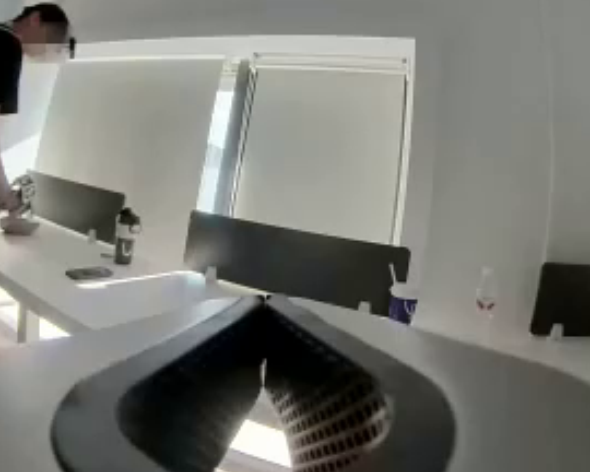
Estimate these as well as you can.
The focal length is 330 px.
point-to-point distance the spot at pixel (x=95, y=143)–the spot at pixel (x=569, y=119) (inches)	86
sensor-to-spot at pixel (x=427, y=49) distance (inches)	41
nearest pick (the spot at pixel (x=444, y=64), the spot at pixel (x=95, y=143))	spot at pixel (x=444, y=64)
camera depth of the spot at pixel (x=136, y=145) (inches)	59
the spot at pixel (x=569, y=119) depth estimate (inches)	39
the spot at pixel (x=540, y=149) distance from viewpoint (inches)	41
